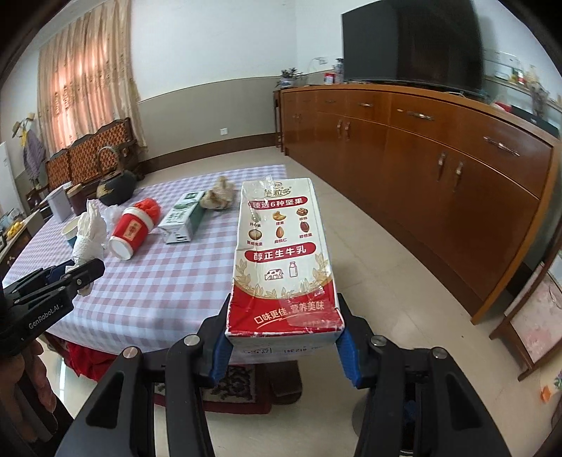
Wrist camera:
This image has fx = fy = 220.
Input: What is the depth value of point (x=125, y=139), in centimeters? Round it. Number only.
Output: 191
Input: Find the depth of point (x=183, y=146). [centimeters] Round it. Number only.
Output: 240
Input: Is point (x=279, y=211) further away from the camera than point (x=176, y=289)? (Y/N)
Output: N
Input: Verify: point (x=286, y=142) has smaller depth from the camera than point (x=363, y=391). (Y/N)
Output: N
